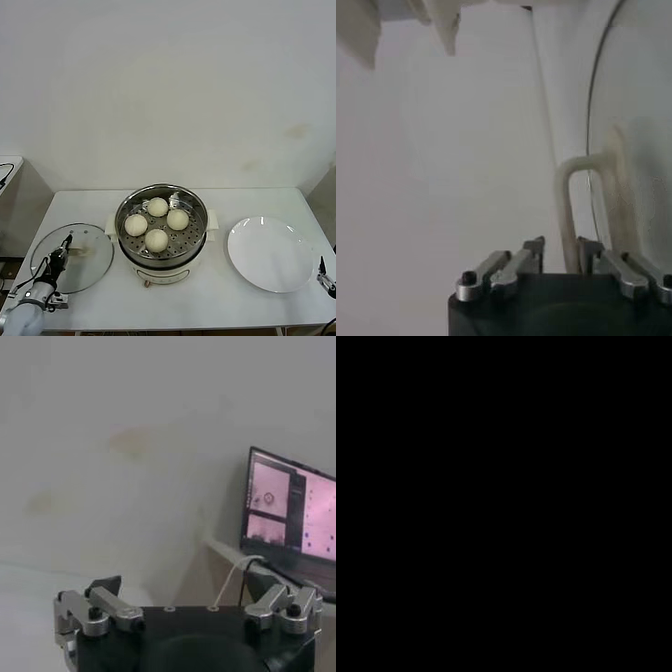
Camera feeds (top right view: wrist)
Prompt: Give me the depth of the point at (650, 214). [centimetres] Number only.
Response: 22.9

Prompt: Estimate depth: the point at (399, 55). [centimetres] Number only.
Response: 54.7

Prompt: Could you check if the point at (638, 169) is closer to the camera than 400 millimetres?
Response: Yes.

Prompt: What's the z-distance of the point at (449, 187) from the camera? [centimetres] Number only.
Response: 54.1

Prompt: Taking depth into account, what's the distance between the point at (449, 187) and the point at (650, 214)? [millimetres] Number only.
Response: 375

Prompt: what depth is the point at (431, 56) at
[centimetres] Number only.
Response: 54.9

